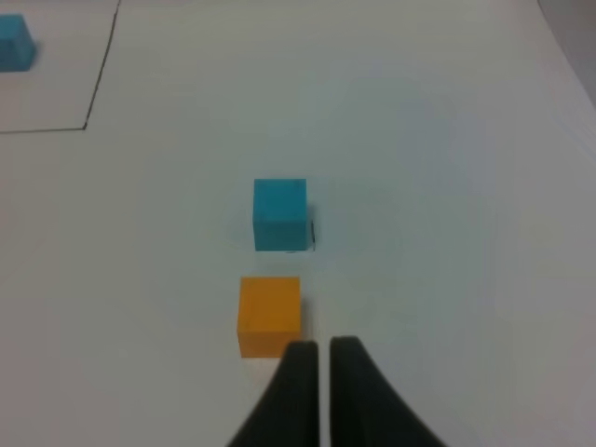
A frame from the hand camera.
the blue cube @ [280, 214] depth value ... 416 mm
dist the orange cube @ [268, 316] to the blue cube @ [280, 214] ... 84 mm
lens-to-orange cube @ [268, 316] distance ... 365 mm
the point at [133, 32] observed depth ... 620 mm
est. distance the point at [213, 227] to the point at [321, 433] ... 359 mm
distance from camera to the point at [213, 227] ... 456 mm
